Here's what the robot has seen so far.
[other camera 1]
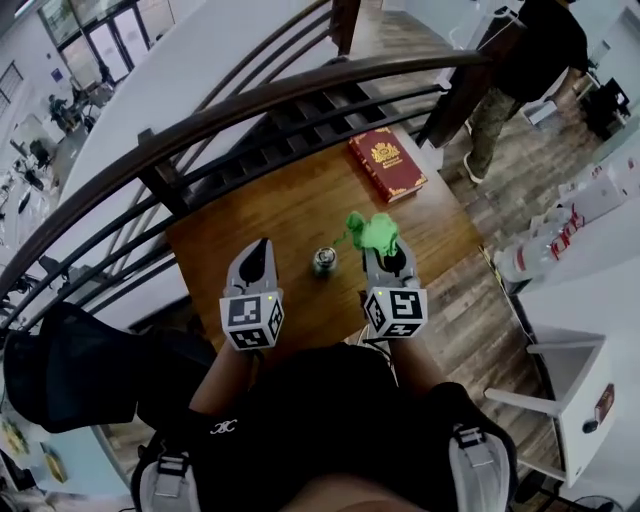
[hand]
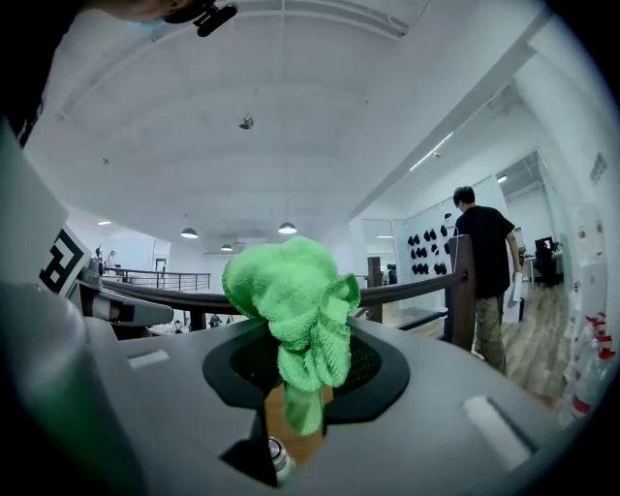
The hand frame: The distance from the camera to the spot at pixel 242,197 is 3.94 m.
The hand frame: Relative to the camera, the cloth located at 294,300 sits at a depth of 0.08 m.
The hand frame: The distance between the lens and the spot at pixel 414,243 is 3.31 m.
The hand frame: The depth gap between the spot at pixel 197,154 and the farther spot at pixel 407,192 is 0.93 m.
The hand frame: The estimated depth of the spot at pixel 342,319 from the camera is 0.08 m.
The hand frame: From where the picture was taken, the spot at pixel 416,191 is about 2.99 m away.
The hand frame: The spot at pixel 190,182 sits 3.01 m from the camera.
